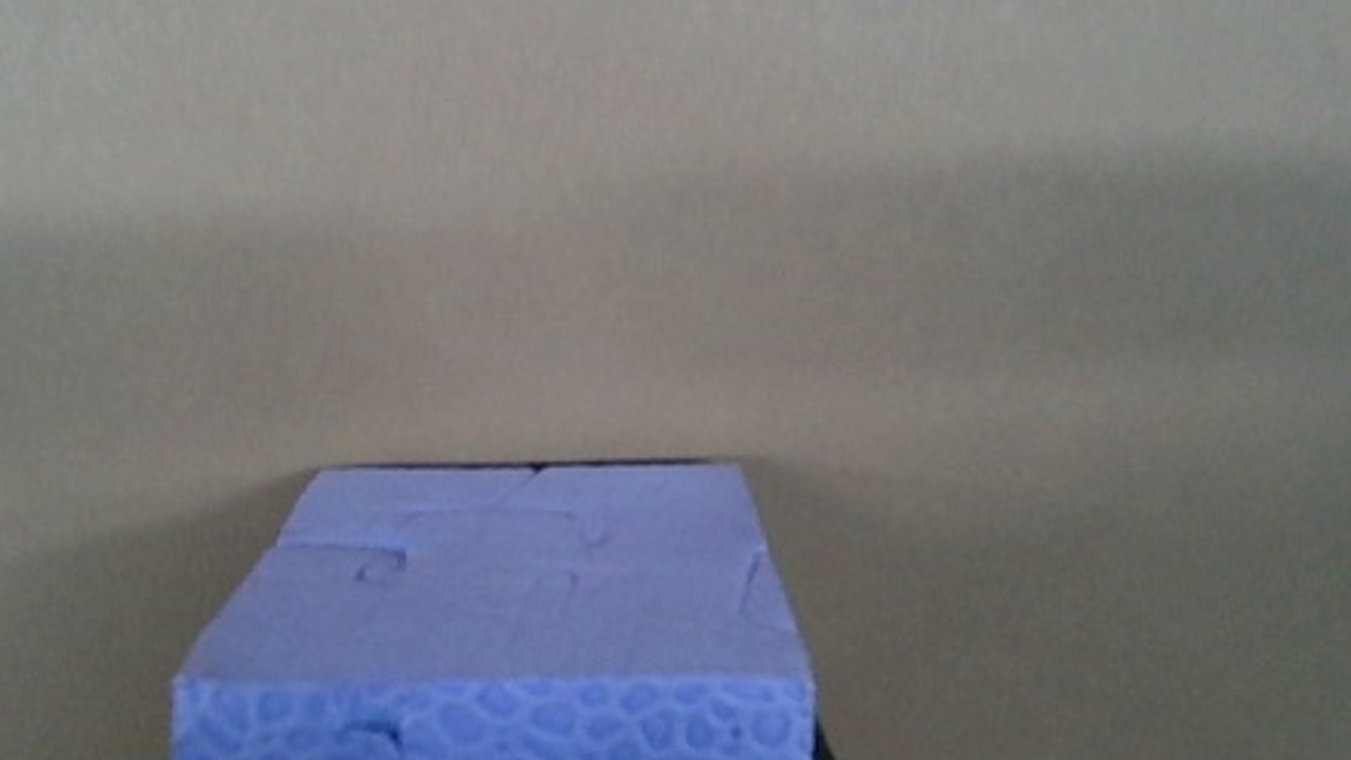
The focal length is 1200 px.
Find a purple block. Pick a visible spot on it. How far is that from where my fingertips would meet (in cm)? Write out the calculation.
Where the fingertips would meet: pixel (525, 741), depth ≈ 16.4 cm
Purple block: pixel (500, 715), depth ≈ 10.5 cm
Ahead = object depth - fingertip depth = 10.5 - 16.4 = -5.9 cm
Right of the fingertips ≈ 0.1 cm
Down from the fingertips ≈ -2.5 cm
Total distance = √(ahead² + right² + down²) = √((-5.9)² + 0.1² + (-2.5)²) = 6.4 cm
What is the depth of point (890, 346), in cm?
17.3
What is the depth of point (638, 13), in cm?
16.3
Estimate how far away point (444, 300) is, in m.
0.167
